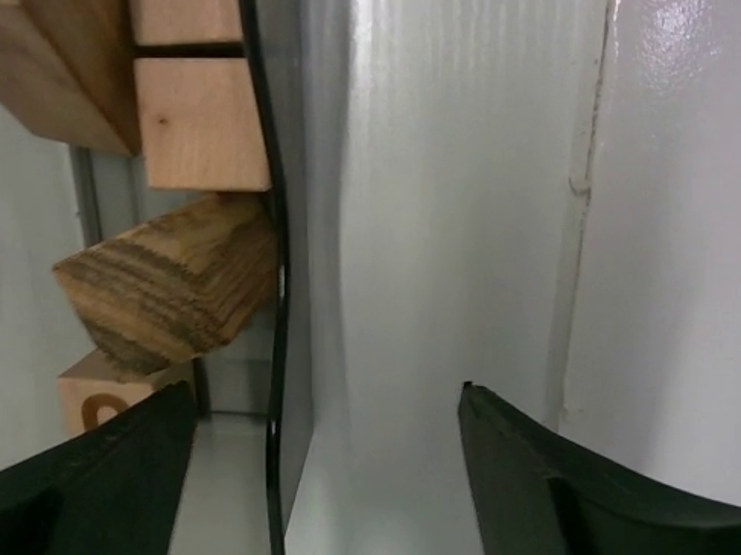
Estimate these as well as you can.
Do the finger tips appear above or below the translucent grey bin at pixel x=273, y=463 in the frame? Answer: In the frame, the finger tips are above the translucent grey bin at pixel x=273, y=463.
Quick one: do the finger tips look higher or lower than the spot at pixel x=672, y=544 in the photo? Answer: In the photo, the finger tips appear higher than the spot at pixel x=672, y=544.
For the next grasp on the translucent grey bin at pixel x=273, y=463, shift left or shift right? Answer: Left for the translucent grey bin at pixel x=273, y=463.
